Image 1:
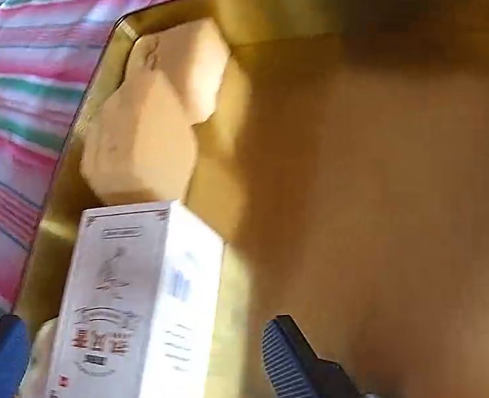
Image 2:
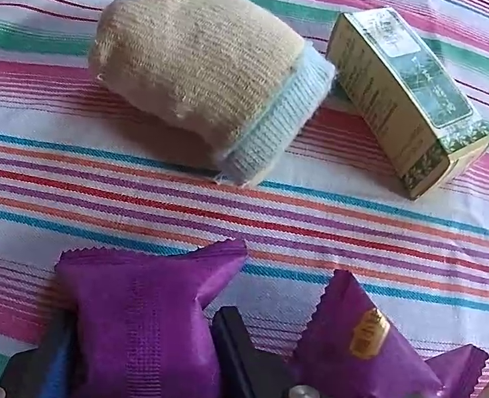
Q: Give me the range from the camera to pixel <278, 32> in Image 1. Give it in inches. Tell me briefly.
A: That's 9.6in.
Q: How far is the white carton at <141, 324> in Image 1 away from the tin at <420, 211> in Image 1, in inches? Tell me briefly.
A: roughly 5.3in
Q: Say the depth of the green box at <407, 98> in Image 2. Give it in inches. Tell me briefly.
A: It's 5.2in away.
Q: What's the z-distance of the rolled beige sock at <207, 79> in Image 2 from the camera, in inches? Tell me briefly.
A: About 4.6in.
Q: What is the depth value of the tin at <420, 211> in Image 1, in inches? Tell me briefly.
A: About 7.2in from the camera.
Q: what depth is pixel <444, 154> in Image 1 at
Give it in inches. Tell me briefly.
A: The camera is 7.4in from pixel <444, 154> in Image 1.
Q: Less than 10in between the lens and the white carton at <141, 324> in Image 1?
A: Yes
